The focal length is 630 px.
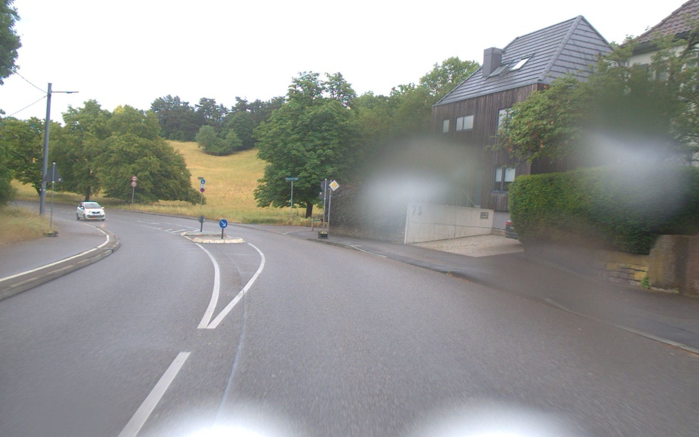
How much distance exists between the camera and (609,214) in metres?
14.0

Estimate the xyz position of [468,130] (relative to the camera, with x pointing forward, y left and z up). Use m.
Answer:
(35.64, -6.75, 4.77)

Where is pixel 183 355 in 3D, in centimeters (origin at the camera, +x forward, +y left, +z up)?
(689, 182, -143)

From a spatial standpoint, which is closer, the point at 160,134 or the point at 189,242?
the point at 189,242

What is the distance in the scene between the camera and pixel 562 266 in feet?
55.9

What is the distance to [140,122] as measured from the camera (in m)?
79.1

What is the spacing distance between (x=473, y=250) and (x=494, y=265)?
5951 mm

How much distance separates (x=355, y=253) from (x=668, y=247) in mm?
13356

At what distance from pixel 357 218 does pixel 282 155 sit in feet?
78.8

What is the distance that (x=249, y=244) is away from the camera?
30.3 metres

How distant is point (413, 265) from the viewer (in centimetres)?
1947

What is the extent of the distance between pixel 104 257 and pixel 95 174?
202ft

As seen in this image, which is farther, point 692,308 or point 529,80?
point 529,80

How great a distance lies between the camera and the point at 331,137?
55.2 meters

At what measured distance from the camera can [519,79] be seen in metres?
32.6

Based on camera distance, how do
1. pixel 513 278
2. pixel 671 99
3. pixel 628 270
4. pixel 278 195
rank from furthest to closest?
pixel 278 195 → pixel 671 99 → pixel 513 278 → pixel 628 270

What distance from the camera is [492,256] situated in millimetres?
23296

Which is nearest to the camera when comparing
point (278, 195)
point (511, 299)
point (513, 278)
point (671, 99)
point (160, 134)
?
point (511, 299)

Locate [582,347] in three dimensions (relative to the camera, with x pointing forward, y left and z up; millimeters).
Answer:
(7732, -2873, -1517)

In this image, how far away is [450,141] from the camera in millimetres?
37356

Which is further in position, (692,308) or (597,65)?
(597,65)

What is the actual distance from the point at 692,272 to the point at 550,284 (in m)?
2.82

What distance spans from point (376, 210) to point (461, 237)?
4.50m
